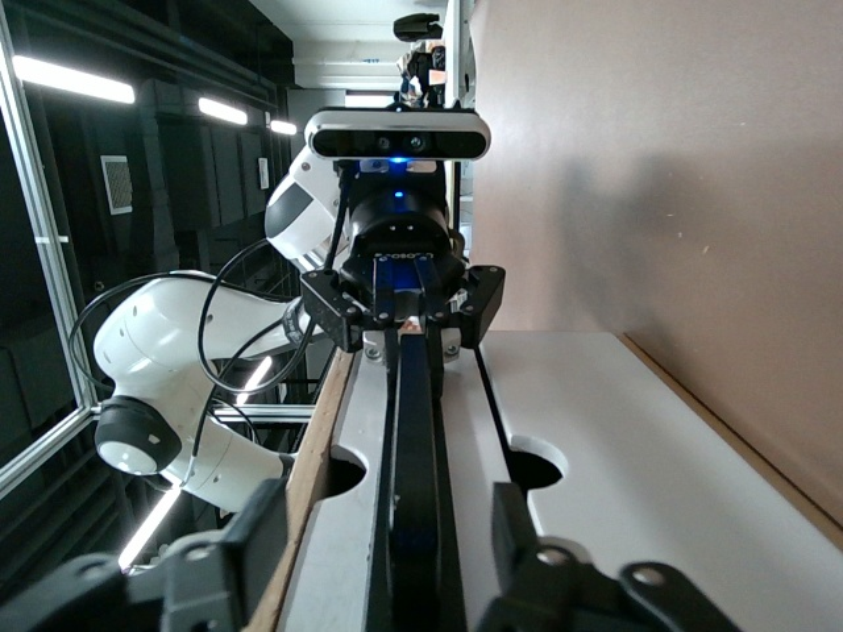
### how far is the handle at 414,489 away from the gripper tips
Approx. 1 in.

